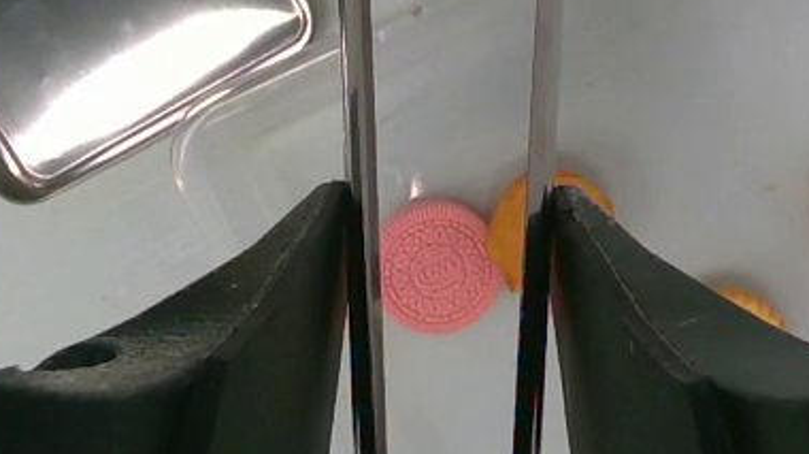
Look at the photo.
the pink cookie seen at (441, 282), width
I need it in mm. The real-world width of the pink cookie seen at (441, 282) is close to 38 mm.
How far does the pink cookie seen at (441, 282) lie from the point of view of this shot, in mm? Measured from the camera, the pink cookie seen at (441, 282) is 274 mm away.
